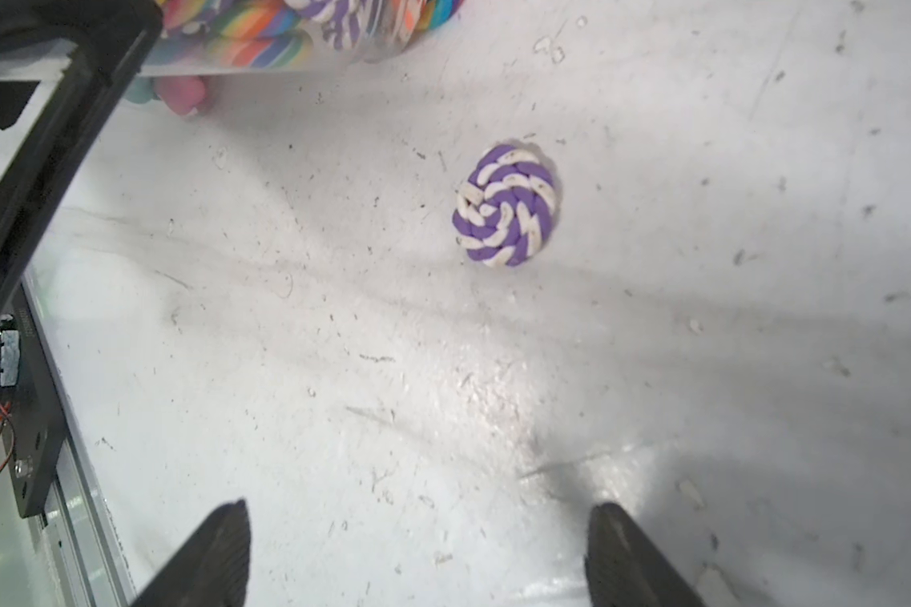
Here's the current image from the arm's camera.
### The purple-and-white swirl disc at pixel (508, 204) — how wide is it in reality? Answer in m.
0.024

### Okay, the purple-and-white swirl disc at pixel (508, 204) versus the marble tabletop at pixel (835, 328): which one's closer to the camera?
marble tabletop

